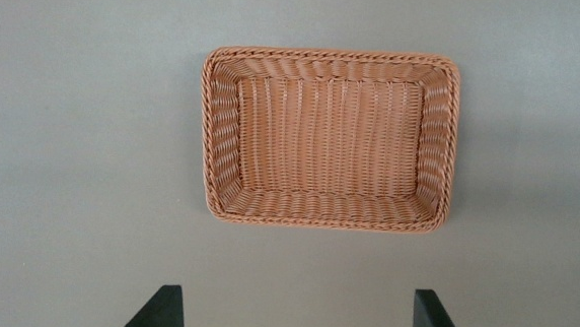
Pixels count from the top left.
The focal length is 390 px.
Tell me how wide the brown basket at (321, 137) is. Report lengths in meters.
Approximately 0.245 m.
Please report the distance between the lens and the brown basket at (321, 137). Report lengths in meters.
Approximately 0.598 m.
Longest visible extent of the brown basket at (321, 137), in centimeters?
Approximately 34.6 cm.
